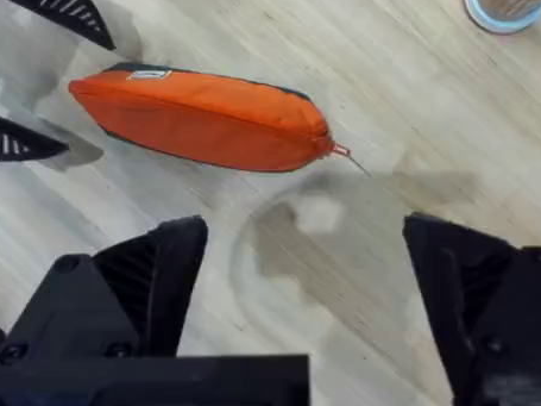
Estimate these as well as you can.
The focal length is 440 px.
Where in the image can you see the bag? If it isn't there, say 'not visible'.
(203, 112)
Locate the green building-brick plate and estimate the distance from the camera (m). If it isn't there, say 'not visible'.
not visible
